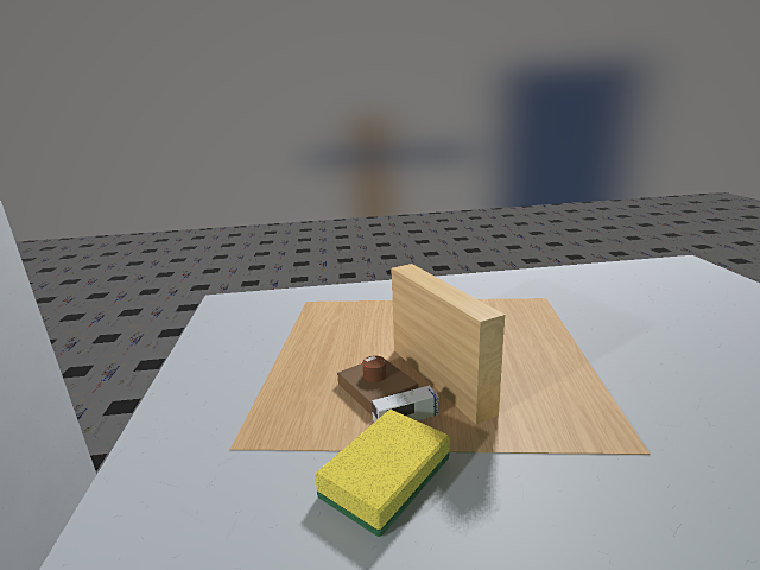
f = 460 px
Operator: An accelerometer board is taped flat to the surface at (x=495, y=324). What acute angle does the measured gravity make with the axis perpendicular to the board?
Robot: 89 deg
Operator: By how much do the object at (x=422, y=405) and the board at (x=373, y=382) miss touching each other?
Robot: 6 mm
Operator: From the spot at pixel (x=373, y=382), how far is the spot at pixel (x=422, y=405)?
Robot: 63 mm
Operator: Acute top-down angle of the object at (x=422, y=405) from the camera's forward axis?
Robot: 70 deg
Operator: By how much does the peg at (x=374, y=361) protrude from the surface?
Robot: 17 mm
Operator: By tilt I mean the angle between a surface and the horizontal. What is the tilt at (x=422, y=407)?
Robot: 90 deg
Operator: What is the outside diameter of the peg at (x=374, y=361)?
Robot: 24 mm
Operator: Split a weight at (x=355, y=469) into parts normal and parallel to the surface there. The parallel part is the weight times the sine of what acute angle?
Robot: 0 deg
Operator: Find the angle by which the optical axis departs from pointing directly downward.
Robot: 68 deg
